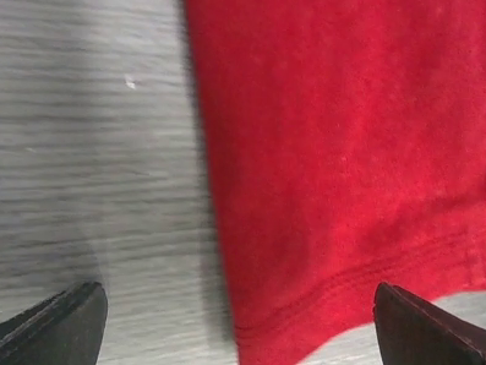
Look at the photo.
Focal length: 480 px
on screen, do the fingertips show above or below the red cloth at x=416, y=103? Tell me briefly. The fingertips appear below the red cloth at x=416, y=103 in the shot.
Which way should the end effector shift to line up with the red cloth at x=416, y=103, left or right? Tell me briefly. For the red cloth at x=416, y=103, it's right.
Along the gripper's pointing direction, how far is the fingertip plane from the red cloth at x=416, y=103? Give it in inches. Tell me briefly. Approx. 2.6 inches.
